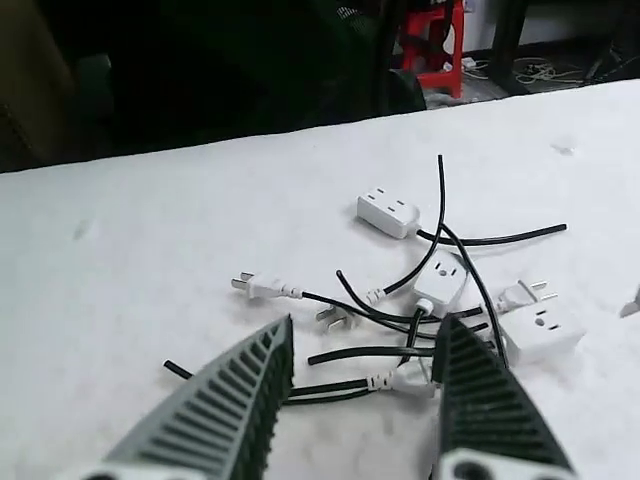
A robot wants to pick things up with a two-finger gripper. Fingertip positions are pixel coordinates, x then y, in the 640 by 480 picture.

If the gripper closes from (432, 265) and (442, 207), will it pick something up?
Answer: No

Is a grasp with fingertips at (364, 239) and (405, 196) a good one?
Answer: Yes

